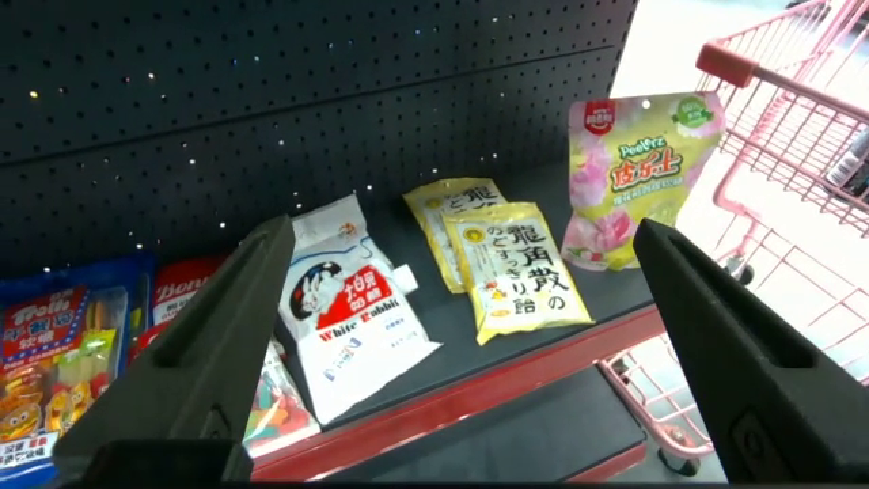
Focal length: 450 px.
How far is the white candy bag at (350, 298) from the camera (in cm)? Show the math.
Real span: about 12.3 cm
Edge pixels: (290, 333), (393, 274)
Span in pixels = sqrt((393 - 290)^2 + (333 - 274)^2) = 119 px
Distance from the camera = focal length * real span / span in pixels = 450 * 12.3 / 119 = 46.5 cm
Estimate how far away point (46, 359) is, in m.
0.423
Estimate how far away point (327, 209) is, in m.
0.518
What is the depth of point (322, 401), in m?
0.423
